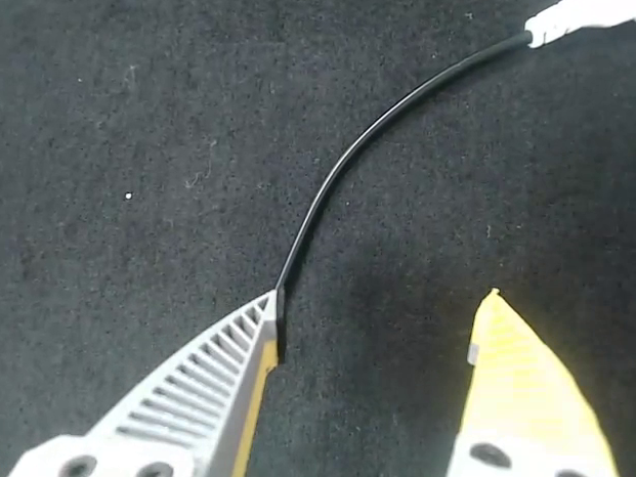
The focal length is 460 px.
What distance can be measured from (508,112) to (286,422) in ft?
0.42

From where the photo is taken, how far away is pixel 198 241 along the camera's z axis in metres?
0.17

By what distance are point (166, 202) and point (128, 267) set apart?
0.03 m

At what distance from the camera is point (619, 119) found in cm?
15.3

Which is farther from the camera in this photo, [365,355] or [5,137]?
[5,137]

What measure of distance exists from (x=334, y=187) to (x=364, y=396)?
0.07 metres

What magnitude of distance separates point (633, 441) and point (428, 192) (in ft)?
0.32

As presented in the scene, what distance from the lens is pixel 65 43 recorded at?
183mm

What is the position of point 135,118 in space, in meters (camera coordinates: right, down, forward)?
(-0.069, -0.046, 0.175)

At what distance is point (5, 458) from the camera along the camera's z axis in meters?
0.17

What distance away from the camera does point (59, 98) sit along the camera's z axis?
0.590ft

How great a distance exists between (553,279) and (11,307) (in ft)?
0.62

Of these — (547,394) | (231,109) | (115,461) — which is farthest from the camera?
(231,109)

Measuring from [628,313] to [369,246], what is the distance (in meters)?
0.08

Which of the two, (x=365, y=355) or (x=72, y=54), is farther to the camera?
(x=72, y=54)

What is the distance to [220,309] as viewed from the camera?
16.1 cm

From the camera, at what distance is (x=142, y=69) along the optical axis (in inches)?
6.96

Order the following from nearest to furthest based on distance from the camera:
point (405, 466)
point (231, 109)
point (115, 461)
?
point (115, 461), point (405, 466), point (231, 109)

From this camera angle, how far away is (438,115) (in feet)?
0.53

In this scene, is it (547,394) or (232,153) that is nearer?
(547,394)

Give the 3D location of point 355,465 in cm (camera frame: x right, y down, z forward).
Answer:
(1.2, 7.2, 15.0)

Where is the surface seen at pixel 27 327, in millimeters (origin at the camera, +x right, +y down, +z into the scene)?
(-107, 33, 170)

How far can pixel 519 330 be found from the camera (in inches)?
4.63
